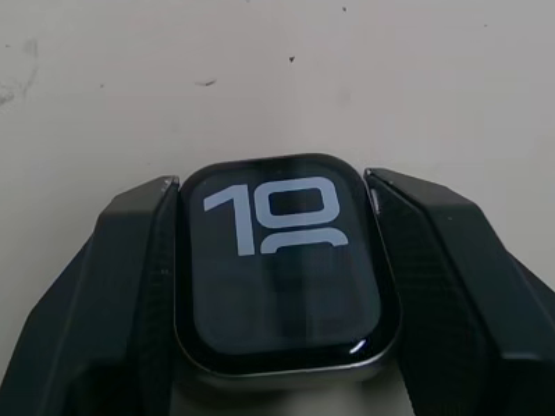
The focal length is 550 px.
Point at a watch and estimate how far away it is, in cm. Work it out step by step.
Location: (281, 281)
Edges: (271, 157), (293, 376)
Size in the image = √((293 − 271)² + (376 − 157)²) = 220 px
Real size ≈ 3.6 cm
Distance from the camera = focal length × real size ÷ size in the image = 550 × 3.6 ÷ 220 = 9.0 cm
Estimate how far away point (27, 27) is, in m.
0.145
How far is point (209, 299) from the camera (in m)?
0.085
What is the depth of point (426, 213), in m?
0.076
